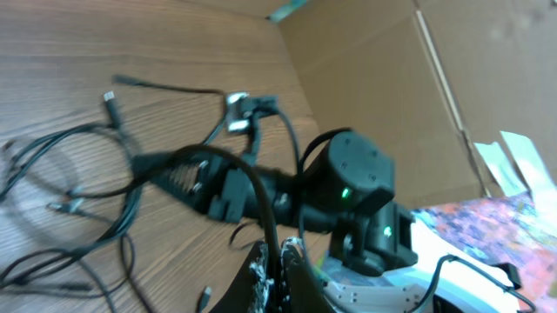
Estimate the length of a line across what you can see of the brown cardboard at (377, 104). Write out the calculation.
Actual size: about 41.1 cm
Edge pixels: (320, 126), (437, 83)
Size in the image = sqrt((437 - 320)^2 + (126 - 83)^2) = 125 px
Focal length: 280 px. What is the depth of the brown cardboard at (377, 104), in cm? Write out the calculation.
Distance = focal length * actual size / size in the image = 280 * 41.1 / 125 = 92.1 cm
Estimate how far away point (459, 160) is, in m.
0.869
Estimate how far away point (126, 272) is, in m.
0.451
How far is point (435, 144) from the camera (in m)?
0.894
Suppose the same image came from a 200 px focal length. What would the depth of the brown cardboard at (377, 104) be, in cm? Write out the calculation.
Distance = focal length * actual size / size in the image = 200 * 41.1 / 125 = 65.8 cm
